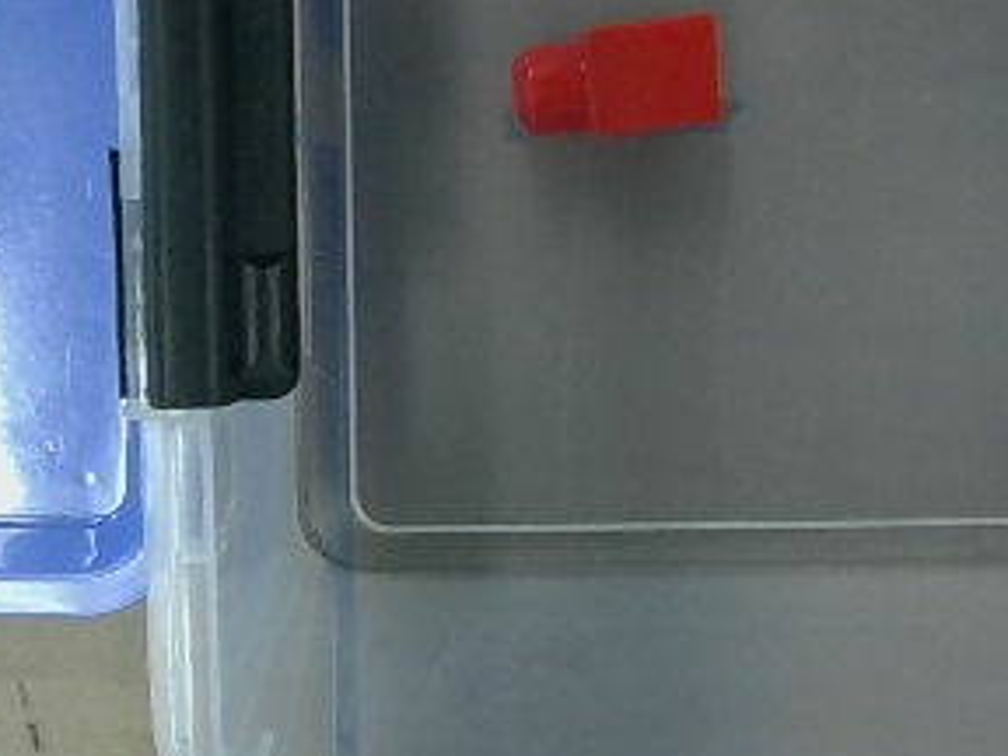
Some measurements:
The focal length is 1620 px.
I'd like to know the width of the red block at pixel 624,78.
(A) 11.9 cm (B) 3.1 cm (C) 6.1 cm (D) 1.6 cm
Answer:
B
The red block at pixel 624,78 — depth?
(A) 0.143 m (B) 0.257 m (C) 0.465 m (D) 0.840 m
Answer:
C
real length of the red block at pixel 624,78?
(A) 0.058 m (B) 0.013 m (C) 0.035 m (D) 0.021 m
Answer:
A
